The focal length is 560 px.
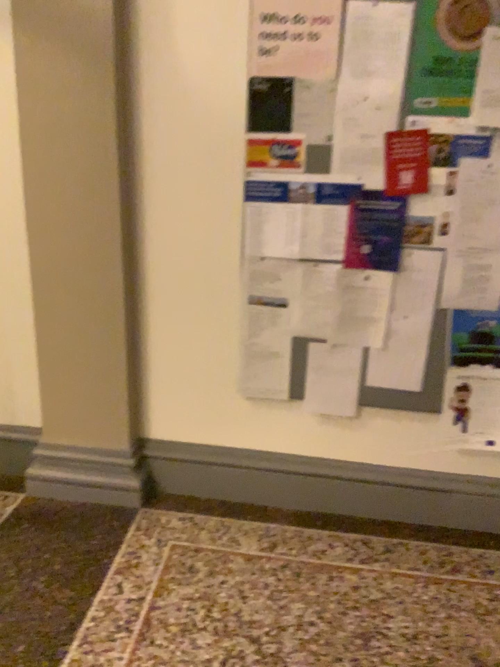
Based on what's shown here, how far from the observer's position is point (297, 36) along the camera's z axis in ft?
6.07

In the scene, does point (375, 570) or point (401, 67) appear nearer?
point (401, 67)

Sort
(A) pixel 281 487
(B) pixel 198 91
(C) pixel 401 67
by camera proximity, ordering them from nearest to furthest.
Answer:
(C) pixel 401 67
(B) pixel 198 91
(A) pixel 281 487

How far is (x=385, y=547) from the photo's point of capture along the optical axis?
2150mm

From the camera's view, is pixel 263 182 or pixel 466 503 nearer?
pixel 263 182

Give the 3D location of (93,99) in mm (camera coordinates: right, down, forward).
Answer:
(-535, -782, 1932)

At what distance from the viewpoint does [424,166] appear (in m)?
1.90

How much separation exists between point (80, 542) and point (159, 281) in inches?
40.6

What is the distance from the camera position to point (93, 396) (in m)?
2.29

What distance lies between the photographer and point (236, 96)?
194 centimetres

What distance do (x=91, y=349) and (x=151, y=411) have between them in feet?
1.24

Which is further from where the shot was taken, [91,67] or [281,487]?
[281,487]

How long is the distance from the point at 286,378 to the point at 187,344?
42 cm

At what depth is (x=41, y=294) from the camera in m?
2.22

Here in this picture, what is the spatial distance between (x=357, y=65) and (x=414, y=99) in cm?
22

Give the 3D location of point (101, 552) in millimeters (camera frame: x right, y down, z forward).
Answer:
(-543, 832, 2064)

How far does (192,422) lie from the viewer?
2369 mm

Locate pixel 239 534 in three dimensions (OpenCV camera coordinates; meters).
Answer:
(-0.04, 0.81, 2.19)

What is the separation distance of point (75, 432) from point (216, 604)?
0.92m

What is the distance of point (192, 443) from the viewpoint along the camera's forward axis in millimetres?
2387

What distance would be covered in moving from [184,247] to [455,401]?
1181 mm

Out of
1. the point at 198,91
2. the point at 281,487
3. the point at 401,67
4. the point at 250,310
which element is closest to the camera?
the point at 401,67

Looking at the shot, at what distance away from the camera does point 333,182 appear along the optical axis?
1.97m
